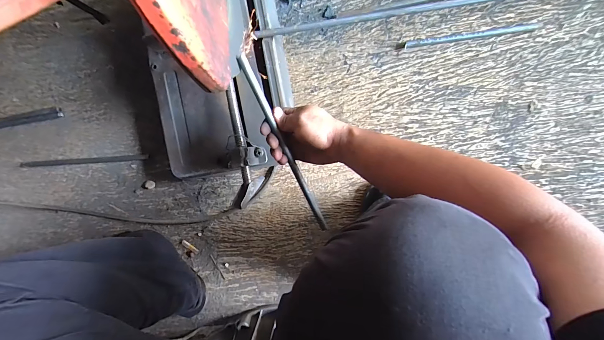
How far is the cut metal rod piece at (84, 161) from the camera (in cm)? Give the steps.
Opposite edges: (19, 165), (148, 157)
True size ~ 29.3 cm
Apparent size = sqrt((148 - 19)**2 + (165 - 157)**2) = 129 px
Focal length ~ 270 px
Depth = focal length * true size / apparent size = 270 * 29.3 / 129 = 61.3 cm
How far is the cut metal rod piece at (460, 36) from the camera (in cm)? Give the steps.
Opposite edges: (398, 45), (541, 25)
True size ~ 28.4 cm
Apparent size = sqrt((541 - 398)**2 + (45 - 25)**2) = 144 px
Depth = focal length * true size / apparent size = 270 * 28.4 / 144 = 53.2 cm
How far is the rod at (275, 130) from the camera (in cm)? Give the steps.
Opposite edges: (240, 55), (323, 229)
True size ~ 29.2 cm
Apparent size = sqrt((323 - 240)**2 + (229 - 55)**2) = 193 px
Depth = focal length * true size / apparent size = 270 * 29.2 / 193 = 40.8 cm
